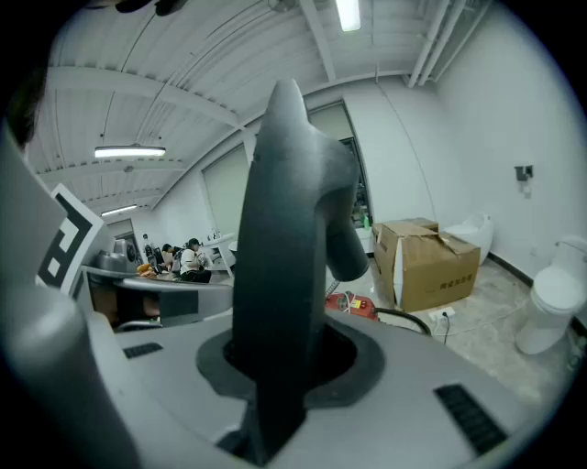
which is nearer, the surface at x=218, y=212 or the surface at x=371, y=211
Use a full sentence.
Between the surface at x=218, y=212 and the surface at x=371, y=211, the one that comes first in depth is the surface at x=371, y=211.
Report the depth difference of the surface at x=194, y=196 with respect to the surface at x=416, y=205. Report lengths in m. Use a full sentence.
The difference in camera distance, the surface at x=194, y=196 minus the surface at x=416, y=205, is 1.51 m.
what is distance of the surface at x=228, y=212 to the camera
Report lengths in m. Use a full sentence.
The surface at x=228, y=212 lies at roughly 2.95 m from the camera.
Along the viewing direction, how far away is the surface at x=221, y=281 in m? Use a full sentence.
Relative to the camera, the surface at x=221, y=281 sits at a depth of 2.47 m.
the depth at the surface at x=230, y=179 in m? Use a full sentence.
The camera is separated from the surface at x=230, y=179 by 2.73 m.
